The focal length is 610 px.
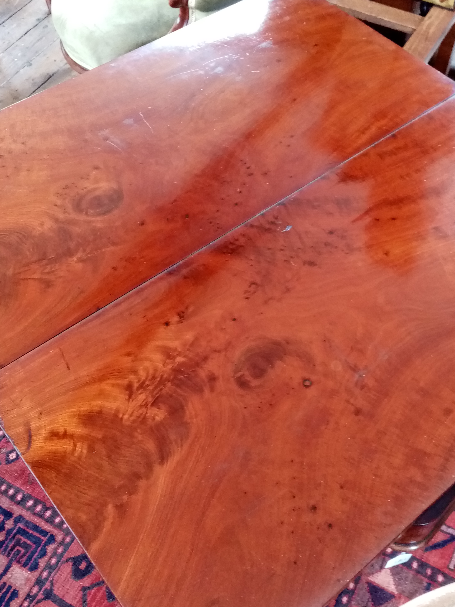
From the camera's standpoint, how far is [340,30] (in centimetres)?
128

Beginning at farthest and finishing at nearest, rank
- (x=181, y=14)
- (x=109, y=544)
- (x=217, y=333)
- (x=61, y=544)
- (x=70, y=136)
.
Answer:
(x=181, y=14) → (x=61, y=544) → (x=70, y=136) → (x=217, y=333) → (x=109, y=544)

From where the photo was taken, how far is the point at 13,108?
1176 millimetres

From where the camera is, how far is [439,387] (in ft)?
2.60

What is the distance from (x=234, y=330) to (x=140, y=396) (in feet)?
0.52

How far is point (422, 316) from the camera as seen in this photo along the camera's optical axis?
86cm

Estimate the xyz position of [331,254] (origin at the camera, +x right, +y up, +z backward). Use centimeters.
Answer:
(16, 8, -94)

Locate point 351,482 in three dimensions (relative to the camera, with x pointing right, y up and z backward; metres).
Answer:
(0.15, -0.21, -0.72)

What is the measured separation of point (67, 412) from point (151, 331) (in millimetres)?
157

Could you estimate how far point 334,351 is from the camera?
0.83 meters

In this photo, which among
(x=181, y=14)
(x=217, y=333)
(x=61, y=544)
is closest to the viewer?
(x=217, y=333)

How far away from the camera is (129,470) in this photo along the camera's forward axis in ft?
2.45

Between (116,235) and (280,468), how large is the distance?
463mm

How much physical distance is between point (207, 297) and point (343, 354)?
0.22 m

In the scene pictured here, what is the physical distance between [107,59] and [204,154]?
95 cm

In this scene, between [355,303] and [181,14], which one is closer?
[355,303]

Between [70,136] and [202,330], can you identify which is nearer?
[202,330]

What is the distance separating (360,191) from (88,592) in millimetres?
1012

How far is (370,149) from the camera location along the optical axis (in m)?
1.07

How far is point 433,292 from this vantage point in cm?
89

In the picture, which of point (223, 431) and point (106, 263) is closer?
point (223, 431)

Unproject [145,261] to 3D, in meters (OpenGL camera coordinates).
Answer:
(-0.13, 0.07, -0.95)

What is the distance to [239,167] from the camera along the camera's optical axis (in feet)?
3.48
